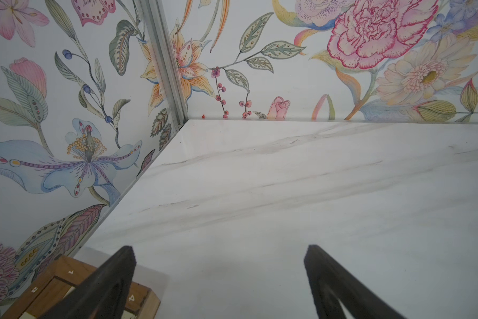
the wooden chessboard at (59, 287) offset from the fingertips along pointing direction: 1.5 in.
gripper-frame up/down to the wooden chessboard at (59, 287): Down: 3.8 in.
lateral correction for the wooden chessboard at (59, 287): Left: 6.2 in.
